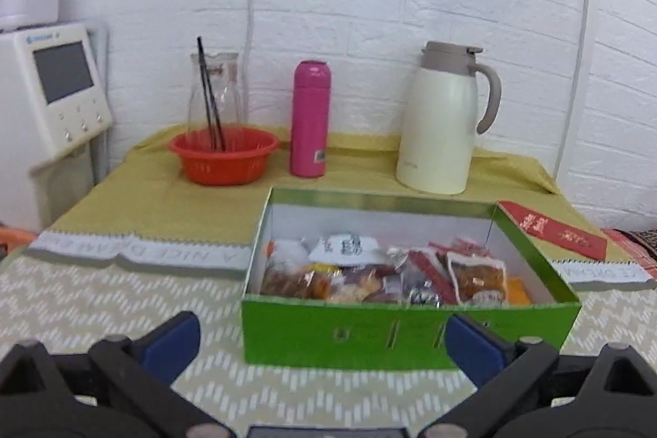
- Of the right or left border of the picture, which does the cream jug sit away from?
- Left
- Which way would you flick the cream jug, right or left from the camera's view, to widen its gap to the pink bottle @ <310, 119>?
- Right
